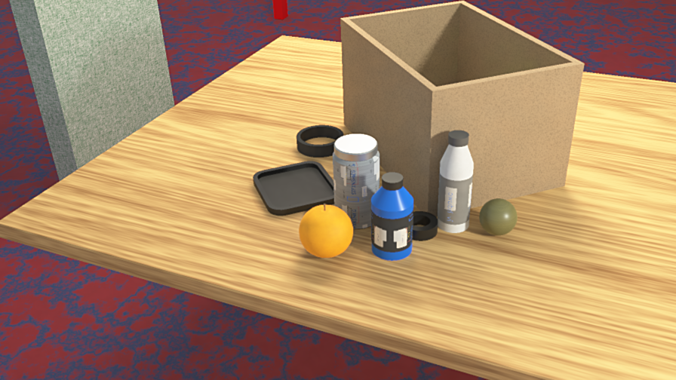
- d(the tray near (294, 188), the bottle near (391, 219)): 27.0 centimetres
- the bottle near (391, 219) depth from viewpoint: 98.1 centimetres
- camera-to-tray near (294, 188) distance: 120.0 centimetres
- pixel (577, 124) or pixel (394, 226) farther away: Pixel (577, 124)
- closer to camera (pixel (168, 268) vs pixel (194, 103)): Pixel (168, 268)
